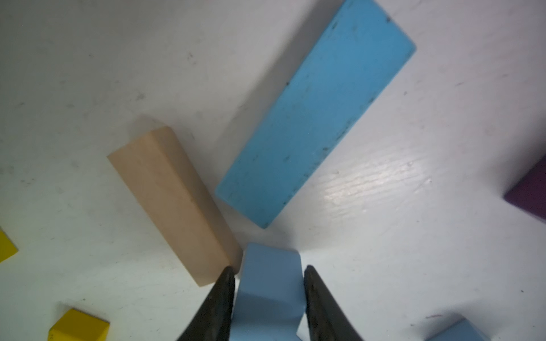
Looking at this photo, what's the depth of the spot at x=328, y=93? In camera coordinates, the spot at x=328, y=93 has a depth of 6.8 cm.
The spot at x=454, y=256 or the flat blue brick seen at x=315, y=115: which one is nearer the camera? For the spot at x=454, y=256 versus the flat blue brick seen at x=315, y=115, closer to the camera is the flat blue brick seen at x=315, y=115.
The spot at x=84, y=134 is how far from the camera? Measured from the camera, the spot at x=84, y=134 is 9.1 cm away.
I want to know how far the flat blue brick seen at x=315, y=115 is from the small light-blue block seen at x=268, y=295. A string stretched from the flat blue brick seen at x=315, y=115 to the small light-blue block seen at x=268, y=295 would measure 7.1 cm.
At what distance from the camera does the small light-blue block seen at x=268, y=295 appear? The distance between the camera and the small light-blue block seen at x=268, y=295 comes out to 8.0 cm.
